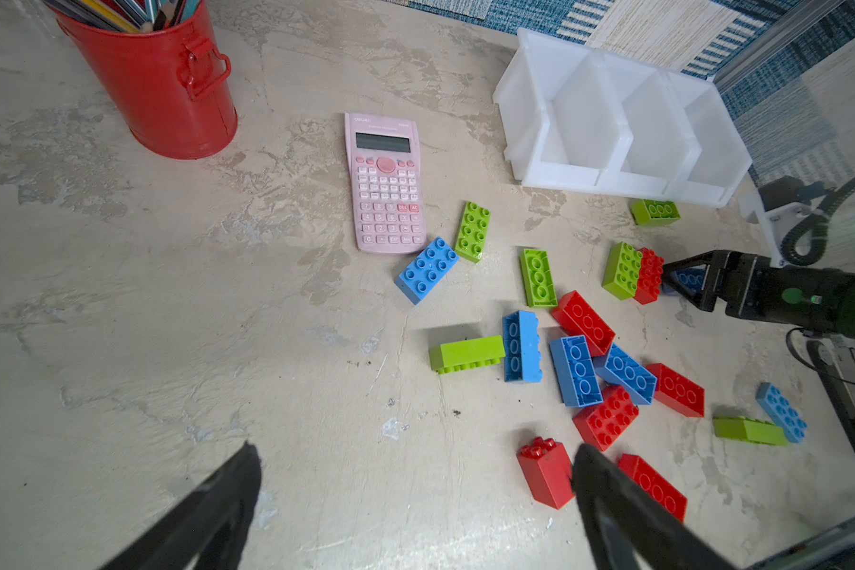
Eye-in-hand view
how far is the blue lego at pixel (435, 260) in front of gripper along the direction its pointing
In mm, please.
234 millimetres
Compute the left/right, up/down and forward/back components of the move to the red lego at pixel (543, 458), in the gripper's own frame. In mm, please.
right by 113 millimetres; down by 169 millimetres; forward by 118 millimetres
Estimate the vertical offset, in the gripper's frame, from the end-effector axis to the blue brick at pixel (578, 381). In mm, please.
down by 150 millimetres
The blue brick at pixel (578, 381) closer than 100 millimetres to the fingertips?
no
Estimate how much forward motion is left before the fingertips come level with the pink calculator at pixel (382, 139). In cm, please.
32.0 centimetres
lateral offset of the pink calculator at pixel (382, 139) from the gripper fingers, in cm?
left by 3.3 centimetres
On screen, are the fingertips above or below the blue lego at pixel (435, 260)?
below
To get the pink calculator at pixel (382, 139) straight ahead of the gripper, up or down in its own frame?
up
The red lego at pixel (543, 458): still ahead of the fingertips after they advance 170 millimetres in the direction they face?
no
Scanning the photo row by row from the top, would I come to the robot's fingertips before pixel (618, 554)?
yes
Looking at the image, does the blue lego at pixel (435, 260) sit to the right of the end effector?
yes
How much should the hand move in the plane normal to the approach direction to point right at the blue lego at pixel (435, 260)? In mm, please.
right by 23 millimetres; down by 45 millimetres
